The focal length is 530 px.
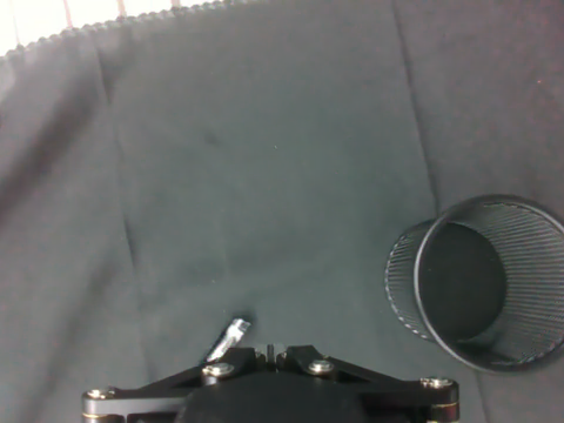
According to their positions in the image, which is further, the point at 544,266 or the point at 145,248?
the point at 145,248

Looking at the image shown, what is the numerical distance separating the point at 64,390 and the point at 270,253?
164mm

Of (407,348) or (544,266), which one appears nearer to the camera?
(544,266)

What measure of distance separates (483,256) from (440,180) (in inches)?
2.33

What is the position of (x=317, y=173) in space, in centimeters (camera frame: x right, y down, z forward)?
(2.5, -2.7, 37.2)

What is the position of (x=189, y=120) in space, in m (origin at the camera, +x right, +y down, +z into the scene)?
(-0.066, -0.065, 0.376)

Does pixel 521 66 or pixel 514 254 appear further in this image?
pixel 521 66

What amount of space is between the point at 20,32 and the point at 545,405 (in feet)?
1.463

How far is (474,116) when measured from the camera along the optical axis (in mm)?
376

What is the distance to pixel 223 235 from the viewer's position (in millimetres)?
367

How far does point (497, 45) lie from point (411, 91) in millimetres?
71

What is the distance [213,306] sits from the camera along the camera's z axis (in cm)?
36.1

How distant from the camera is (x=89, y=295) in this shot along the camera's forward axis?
0.361m

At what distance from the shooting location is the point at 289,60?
0.382m

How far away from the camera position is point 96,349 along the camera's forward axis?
0.357 m

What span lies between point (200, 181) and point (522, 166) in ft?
0.738

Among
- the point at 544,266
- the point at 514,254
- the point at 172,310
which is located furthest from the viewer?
the point at 172,310

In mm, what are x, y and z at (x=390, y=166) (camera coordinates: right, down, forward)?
(76, -32, 372)

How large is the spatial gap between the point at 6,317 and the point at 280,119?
9.06 inches

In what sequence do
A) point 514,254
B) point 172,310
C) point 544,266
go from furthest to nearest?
1. point 172,310
2. point 514,254
3. point 544,266

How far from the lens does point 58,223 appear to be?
0.367m

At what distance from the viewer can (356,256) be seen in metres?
0.364

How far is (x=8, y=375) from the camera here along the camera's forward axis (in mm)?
355
